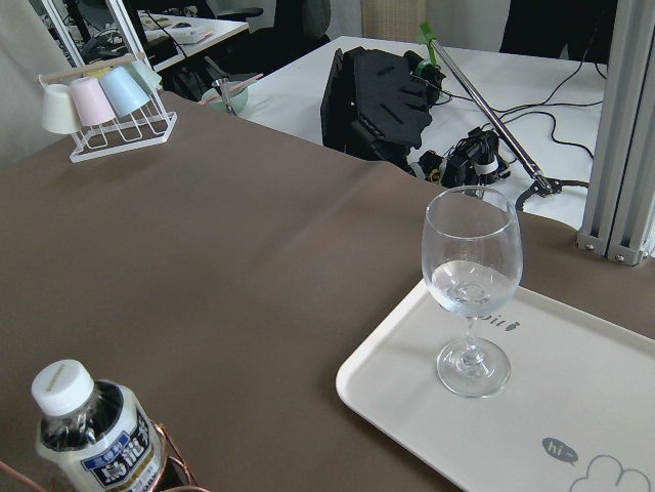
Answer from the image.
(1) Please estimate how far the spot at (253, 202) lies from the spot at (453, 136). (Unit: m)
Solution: Around 0.480 m.
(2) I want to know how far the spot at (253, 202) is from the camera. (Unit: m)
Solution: Around 0.784 m.
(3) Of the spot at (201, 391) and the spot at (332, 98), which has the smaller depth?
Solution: The spot at (201, 391).
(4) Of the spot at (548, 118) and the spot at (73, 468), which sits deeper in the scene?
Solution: The spot at (548, 118).
